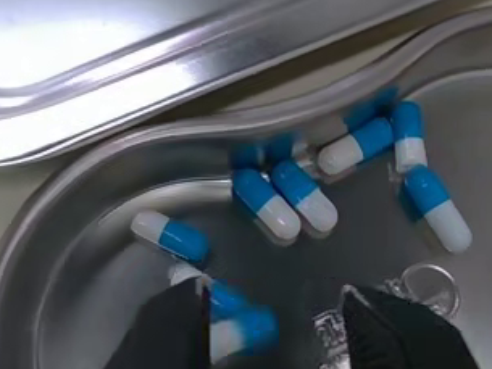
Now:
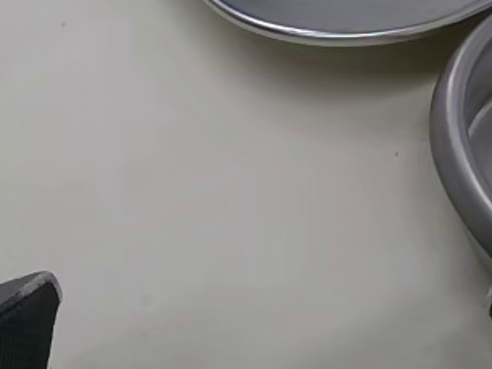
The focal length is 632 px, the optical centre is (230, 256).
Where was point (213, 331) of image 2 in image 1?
out of view
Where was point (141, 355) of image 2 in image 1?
out of view
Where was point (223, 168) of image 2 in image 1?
out of view
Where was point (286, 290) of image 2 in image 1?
out of view
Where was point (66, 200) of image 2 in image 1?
out of view
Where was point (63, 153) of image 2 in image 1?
out of view
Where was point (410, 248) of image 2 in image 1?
out of view
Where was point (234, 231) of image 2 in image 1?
out of view
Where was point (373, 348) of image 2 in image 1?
out of view
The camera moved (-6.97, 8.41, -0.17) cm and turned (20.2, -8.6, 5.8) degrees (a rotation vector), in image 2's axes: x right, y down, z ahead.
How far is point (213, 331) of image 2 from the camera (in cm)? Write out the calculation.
Same point in image 1: out of view, so can't triangulate
Depth by eye ≈ 13.6 cm
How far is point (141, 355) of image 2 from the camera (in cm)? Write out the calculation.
Same point in image 1: out of view, so can't triangulate
Depth by eye ≈ 13.5 cm
